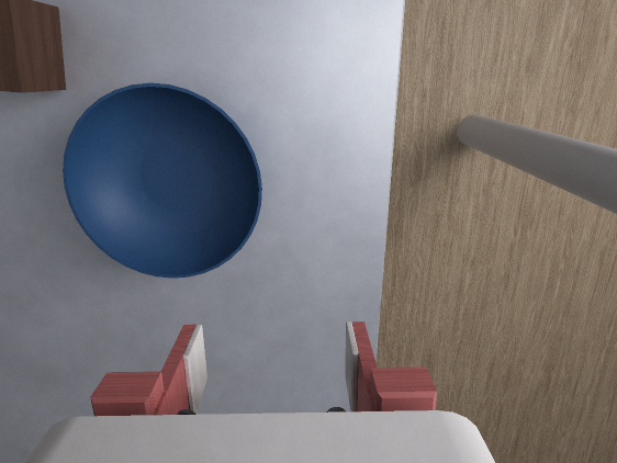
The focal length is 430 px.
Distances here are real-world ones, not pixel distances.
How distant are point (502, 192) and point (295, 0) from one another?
113.9cm

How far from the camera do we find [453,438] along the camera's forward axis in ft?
0.280

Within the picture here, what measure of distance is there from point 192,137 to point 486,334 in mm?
1394

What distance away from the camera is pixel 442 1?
3.813 ft

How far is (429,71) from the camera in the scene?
122.3 centimetres

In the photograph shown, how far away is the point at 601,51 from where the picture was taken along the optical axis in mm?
1203

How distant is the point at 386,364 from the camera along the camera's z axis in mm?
1566

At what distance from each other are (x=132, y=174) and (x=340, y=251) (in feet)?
0.762

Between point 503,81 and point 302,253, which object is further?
point 503,81

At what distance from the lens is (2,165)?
1.438 feet

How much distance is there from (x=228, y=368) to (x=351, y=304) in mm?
171

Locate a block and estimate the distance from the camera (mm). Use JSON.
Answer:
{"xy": [9, 42], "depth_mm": 334}

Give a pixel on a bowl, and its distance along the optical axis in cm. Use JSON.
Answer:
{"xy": [161, 180], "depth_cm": 43.9}

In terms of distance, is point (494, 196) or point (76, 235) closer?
point (76, 235)

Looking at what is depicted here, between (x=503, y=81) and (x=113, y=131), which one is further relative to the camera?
(x=503, y=81)

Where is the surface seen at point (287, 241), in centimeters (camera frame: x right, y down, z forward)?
(-2.3, 1.1, 46.5)

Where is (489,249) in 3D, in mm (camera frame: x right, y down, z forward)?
(584, 59, 1408)

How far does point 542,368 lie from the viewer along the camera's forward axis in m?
1.564

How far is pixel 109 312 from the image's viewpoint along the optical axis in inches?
19.58
